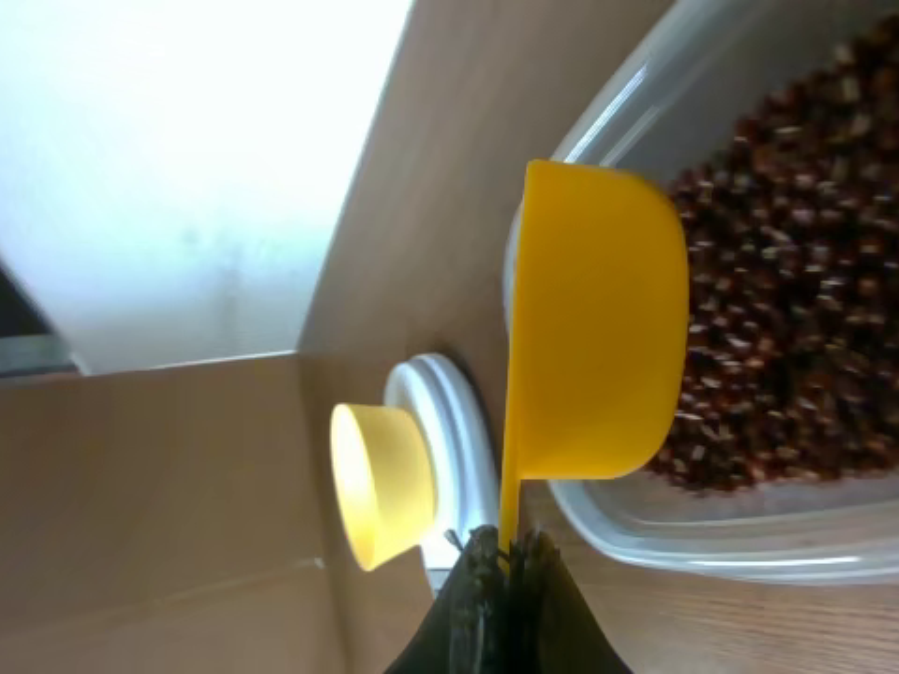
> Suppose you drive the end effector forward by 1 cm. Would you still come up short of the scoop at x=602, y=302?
yes
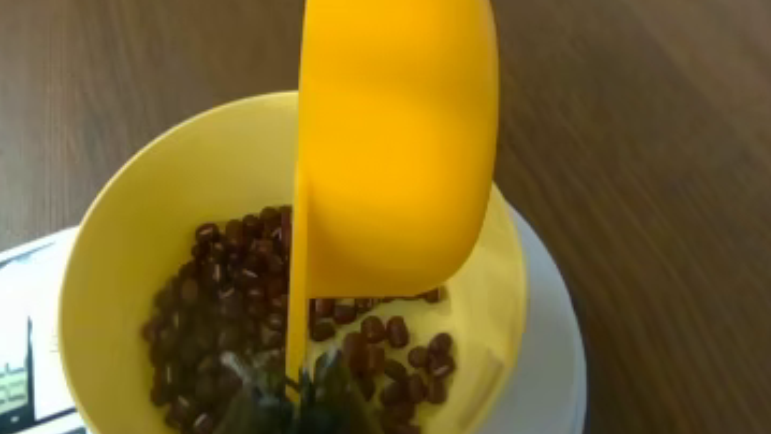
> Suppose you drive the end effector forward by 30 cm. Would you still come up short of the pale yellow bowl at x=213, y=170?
no
